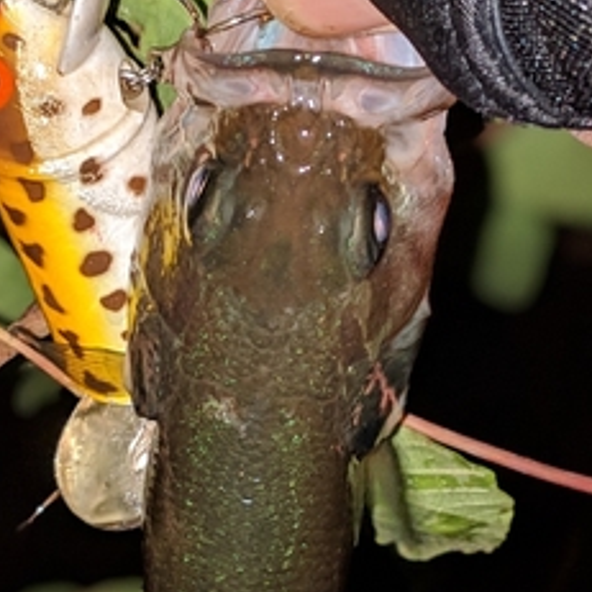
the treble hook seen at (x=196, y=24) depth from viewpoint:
0.266 m.
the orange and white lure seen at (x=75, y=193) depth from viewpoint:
0.285 m.
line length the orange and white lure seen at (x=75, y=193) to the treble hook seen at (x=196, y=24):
0.034 m.
